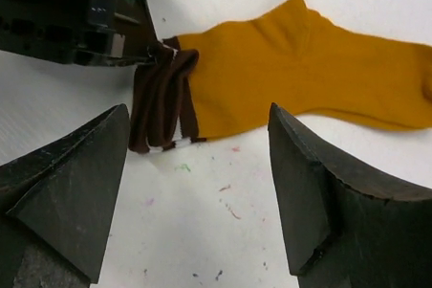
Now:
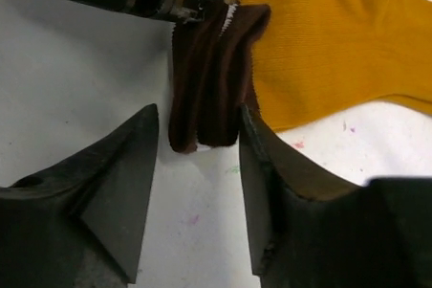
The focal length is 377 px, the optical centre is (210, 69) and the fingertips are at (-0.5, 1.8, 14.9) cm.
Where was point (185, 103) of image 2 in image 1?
[137, 119]
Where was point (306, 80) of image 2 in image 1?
[236, 101]
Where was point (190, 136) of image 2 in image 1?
[141, 141]
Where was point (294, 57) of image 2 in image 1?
[226, 84]
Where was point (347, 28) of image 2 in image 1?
[272, 59]
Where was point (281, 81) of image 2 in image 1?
[215, 102]
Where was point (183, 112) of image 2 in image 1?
[137, 125]
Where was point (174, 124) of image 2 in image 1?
[131, 134]
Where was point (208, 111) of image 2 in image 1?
[153, 123]
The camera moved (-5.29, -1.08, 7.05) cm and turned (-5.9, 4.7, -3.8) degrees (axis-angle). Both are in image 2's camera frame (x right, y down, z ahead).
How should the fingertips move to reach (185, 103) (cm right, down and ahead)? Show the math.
Same point in image 1: (137, 119)
Lens distortion: small
Corrected for the turn = (137, 119) rotated by (5.9, -4.7, 3.8) degrees = (103, 74)
Parallax in x = 103 - 185 = -82 px
Pixels from centre = 103 - 210 = -107 px
Depth = (focal length · move right - pixels from centre · move ahead) / parallax = (377 · (-5.29) - (-107) · 7.05) / (-82) = (-1994.33 - (-754.35)) / (-82) = -1239.98 / (-82) = 15.1 cm
Right of the camera = (x - centre x) · depth / focal length = (185 - 210) · 15.1 / 377 = -1.0 cm
Down from the camera = (y - centre y) · depth / focal length = (103 - 69) · 15.1 / 377 = 1.4 cm
Offset = (right, down, depth) - fingertips = (-1.0, 1.4, 15.1) - (-0.5, 1.8, 14.9) = (-0.5, -0.4, 0.2) cm
Would closing now pinch that exact spot? yes
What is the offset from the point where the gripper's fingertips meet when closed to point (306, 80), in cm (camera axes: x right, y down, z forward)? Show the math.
Same point in image 1: (236, 101)
Lens distortion: small
Corrected for the turn = (236, 101) rotated by (5.9, -4.7, 3.8) degrees = (204, 63)
Parallax in x = 204 - 306 = -102 px
Pixels from centre = 204 - 210 = -6 px
Depth = (focal length · move right - pixels from centre · move ahead) / parallax = (377 · (-5.29) - (-6) · 7.05) / (-102) = (-1994.33 - (-42.3)) / (-102) = -1952.03 / (-102) = 19.1 cm
Right of the camera = (x - centre x) · depth / focal length = (306 - 210) · 19.1 / 377 = 4.9 cm
Down from the camera = (y - centre y) · depth / focal length = (80 - 69) · 19.1 / 377 = 0.6 cm
Offset = (right, down, depth) - fingertips = (4.9, 0.6, 19.1) - (-0.5, 1.8, 14.9) = (5.4, -1.2, 4.2) cm
Would closing now pinch that exact spot? no
